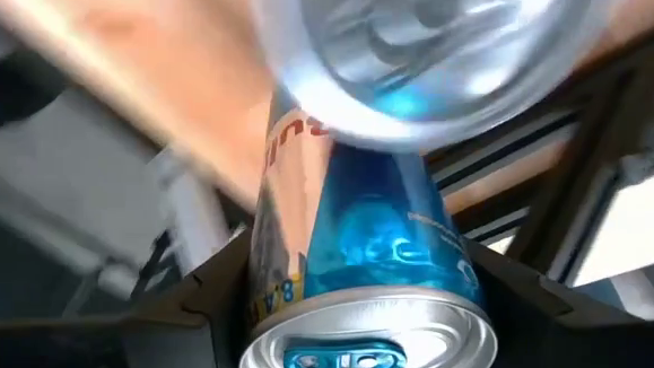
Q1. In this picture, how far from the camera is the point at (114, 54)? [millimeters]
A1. 193

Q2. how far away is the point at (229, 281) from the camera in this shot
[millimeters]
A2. 71

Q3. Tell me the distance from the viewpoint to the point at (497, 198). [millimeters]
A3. 226

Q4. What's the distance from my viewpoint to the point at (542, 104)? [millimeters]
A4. 182

